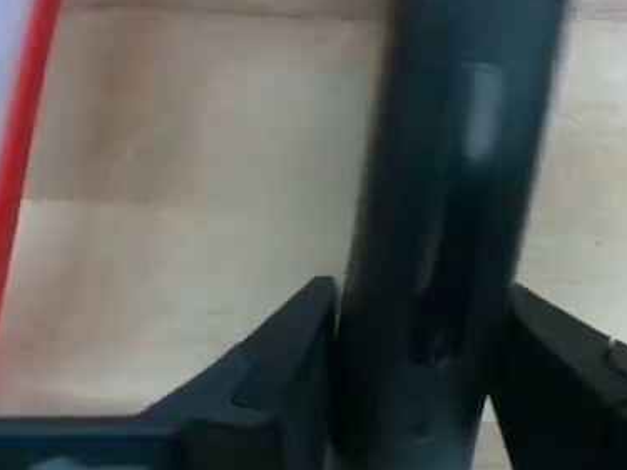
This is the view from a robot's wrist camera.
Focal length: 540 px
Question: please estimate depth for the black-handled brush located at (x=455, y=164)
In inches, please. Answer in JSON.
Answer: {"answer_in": 2.9}

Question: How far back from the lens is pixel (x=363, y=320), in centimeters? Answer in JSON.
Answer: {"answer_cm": 8.4}

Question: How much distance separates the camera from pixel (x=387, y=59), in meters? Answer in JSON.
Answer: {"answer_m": 0.078}

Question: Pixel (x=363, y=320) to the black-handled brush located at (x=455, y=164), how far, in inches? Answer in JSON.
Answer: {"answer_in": 1.1}

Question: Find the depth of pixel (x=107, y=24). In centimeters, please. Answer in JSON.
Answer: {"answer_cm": 10.3}

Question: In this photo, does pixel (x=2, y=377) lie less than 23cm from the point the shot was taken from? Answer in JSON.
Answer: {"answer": true}

